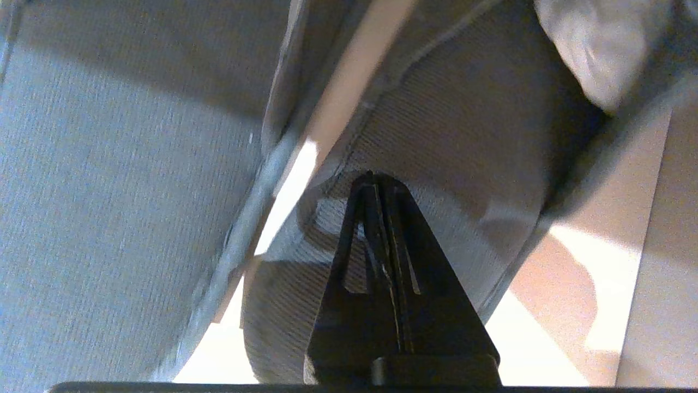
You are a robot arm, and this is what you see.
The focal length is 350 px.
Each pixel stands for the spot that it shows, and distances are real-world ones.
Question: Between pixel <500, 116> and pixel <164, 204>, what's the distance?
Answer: 0.128 m

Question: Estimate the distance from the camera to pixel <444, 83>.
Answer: 0.126 m

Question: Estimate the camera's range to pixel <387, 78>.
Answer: 0.124 m

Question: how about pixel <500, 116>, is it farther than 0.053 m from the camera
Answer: Yes

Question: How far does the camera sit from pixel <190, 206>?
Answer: 0.125 m

